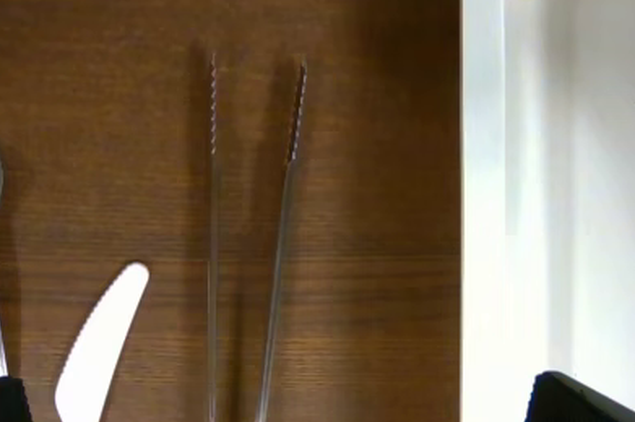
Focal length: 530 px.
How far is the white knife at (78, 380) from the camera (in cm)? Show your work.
Physical size ≈ 2.2 cm
Endpoints: (60, 375), (107, 390)
Size in the image = √((107 - 60)² + (390 - 375)²) = 49 px
Distance = focal length · physical size / size in the image = 530 · 2.2 / 49 = 23.8 cm
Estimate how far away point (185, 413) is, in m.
0.242
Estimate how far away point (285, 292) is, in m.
0.247
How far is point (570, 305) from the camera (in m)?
0.256
